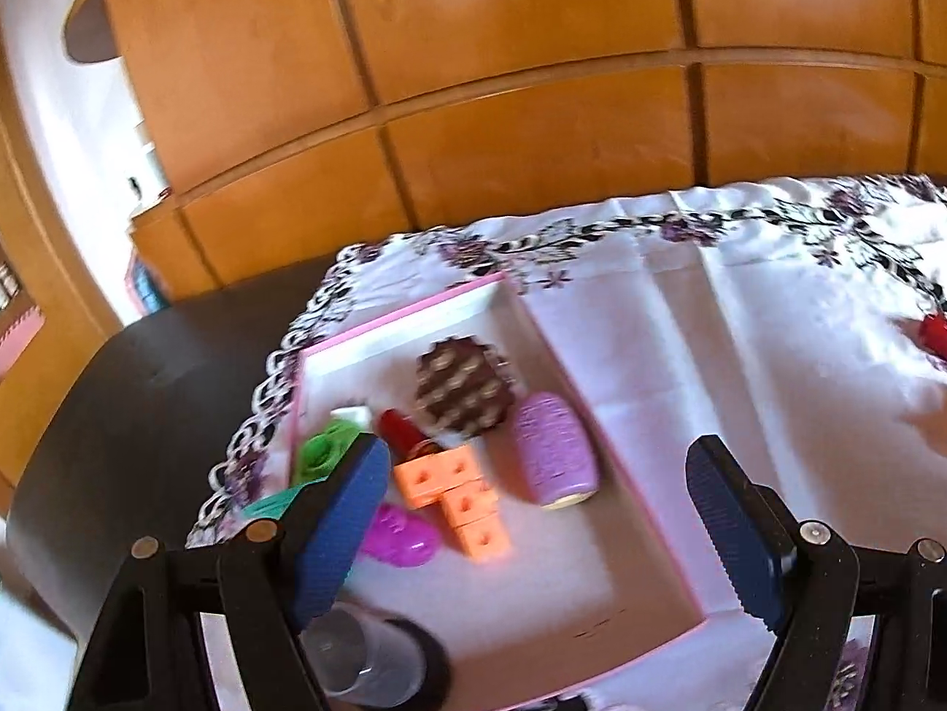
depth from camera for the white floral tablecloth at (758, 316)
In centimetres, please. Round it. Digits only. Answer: 32
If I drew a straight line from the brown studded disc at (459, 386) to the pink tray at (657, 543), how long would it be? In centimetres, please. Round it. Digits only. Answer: 14
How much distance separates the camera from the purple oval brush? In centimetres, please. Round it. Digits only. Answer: 22
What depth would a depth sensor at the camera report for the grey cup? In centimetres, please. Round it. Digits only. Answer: 12
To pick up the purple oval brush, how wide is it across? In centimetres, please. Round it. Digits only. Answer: 4
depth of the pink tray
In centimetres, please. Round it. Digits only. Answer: 18
